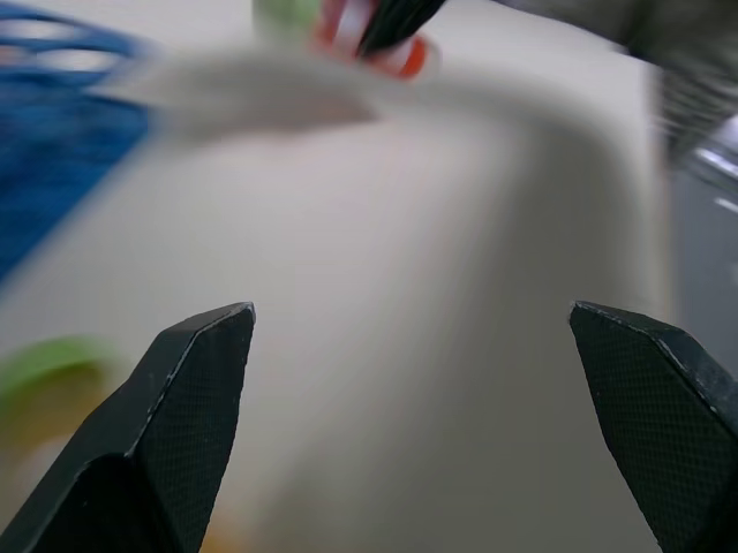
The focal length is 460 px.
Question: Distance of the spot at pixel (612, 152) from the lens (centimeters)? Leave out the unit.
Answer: 32.8

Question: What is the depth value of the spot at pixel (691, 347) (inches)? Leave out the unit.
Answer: 2.7

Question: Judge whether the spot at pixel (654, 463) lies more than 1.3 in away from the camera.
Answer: Yes.

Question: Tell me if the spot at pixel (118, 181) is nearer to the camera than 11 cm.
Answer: No.

